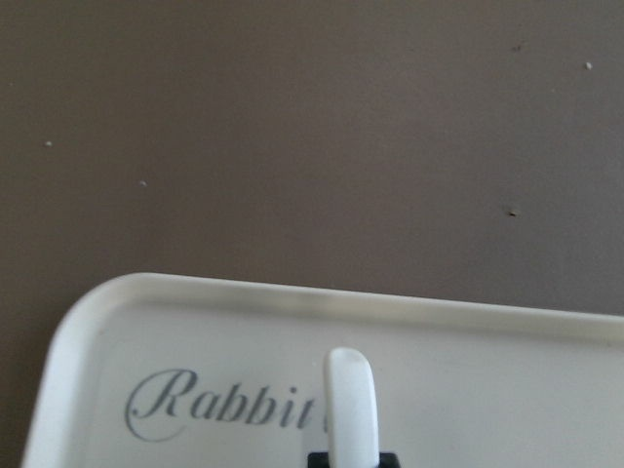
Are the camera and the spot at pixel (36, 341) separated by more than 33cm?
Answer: no
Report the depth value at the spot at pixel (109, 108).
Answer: 22.6cm
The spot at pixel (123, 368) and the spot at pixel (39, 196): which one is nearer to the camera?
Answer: the spot at pixel (123, 368)
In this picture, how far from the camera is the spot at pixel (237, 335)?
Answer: 18.7cm
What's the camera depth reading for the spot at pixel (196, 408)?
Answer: 17.8cm
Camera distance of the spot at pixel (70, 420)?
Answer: 17.3cm
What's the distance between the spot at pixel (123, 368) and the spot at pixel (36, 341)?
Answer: 4.1cm
